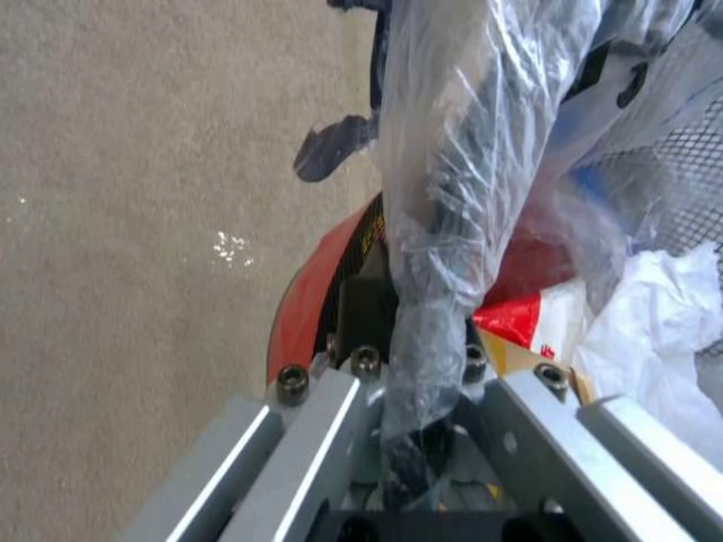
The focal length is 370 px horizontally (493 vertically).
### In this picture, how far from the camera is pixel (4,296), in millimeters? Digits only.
325

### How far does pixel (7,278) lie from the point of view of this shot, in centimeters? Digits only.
32.9

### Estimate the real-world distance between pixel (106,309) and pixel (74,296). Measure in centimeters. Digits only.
2.8

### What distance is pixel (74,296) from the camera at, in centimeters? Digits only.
36.0

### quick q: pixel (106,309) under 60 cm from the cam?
Yep

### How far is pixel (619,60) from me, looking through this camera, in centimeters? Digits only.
11.1

